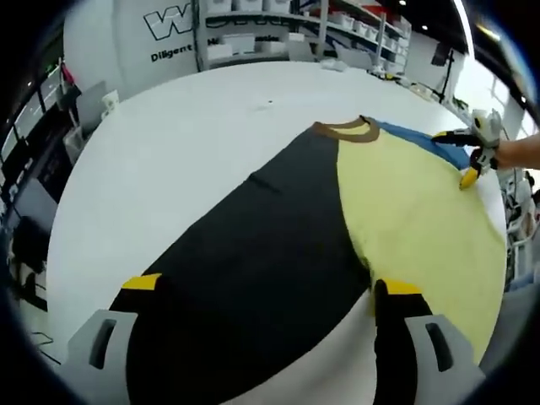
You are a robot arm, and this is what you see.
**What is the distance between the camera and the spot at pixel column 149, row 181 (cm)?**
17.6

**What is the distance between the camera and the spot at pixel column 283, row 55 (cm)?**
159.4

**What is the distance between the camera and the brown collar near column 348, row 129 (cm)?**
25.1

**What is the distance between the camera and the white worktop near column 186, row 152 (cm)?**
20.9

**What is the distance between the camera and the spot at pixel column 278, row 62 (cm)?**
73.6

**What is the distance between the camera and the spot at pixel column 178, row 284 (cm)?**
11.0

